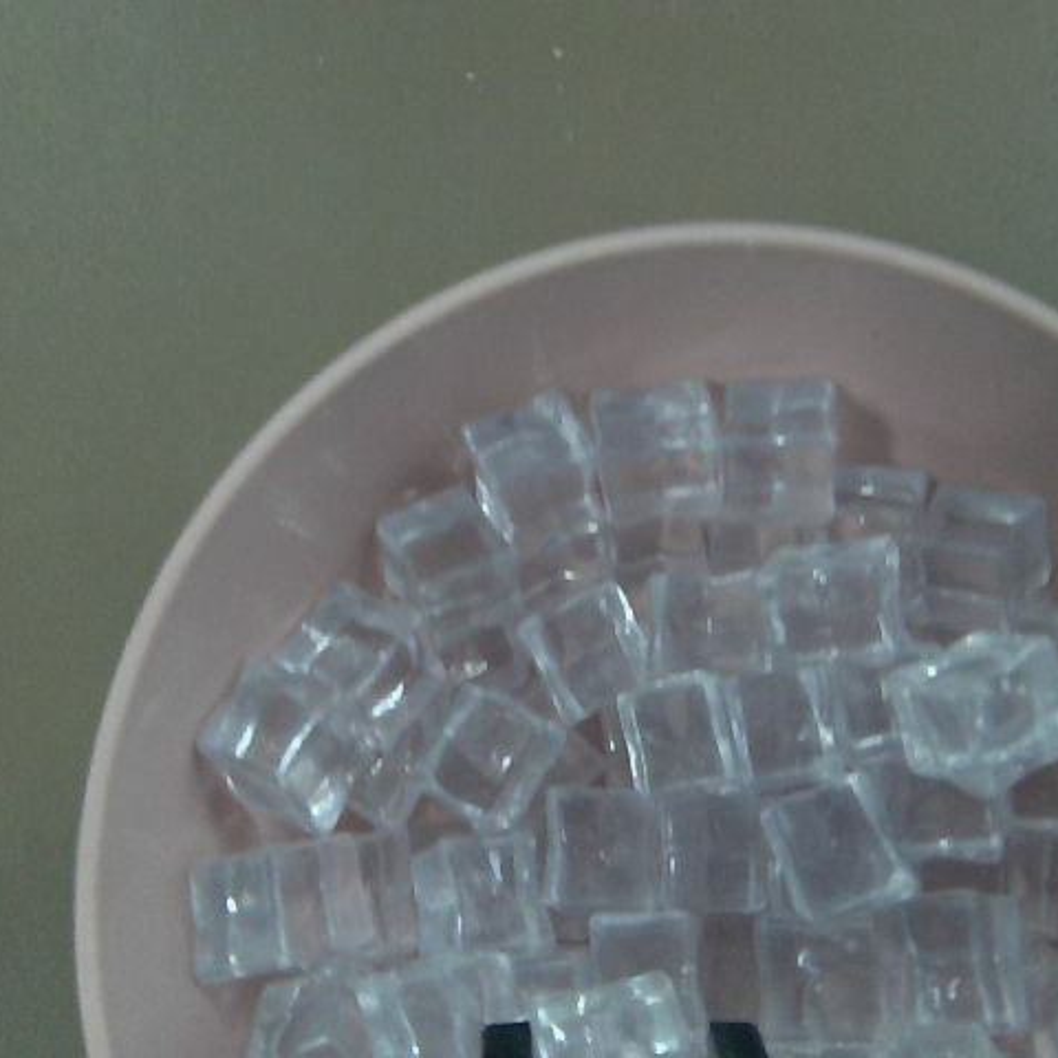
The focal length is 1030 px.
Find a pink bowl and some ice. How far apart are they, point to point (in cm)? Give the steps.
Pink bowl: at (973, 384), depth ≈ 18.3 cm
Ice: at (986, 710), depth ≈ 18.1 cm
Difference across the image ≈ 5.8 cm
Depth difference = 18.3 − 18.1 = 0.2 cm
Straight-line distance = √(difference across the image² + depth difference²) = √(5.8² + 0.2²) = 5.8 cm
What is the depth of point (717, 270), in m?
0.175
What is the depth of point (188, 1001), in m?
0.173
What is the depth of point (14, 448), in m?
0.271
